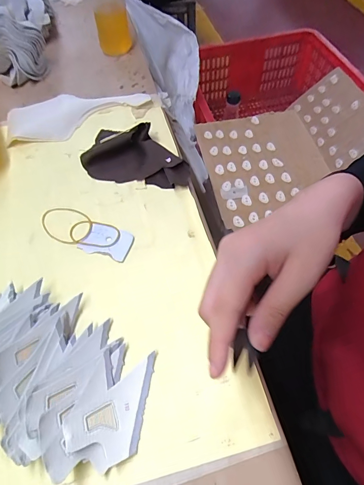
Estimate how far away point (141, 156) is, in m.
0.413
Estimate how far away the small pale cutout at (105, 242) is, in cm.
36.6
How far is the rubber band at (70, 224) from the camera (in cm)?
37.8
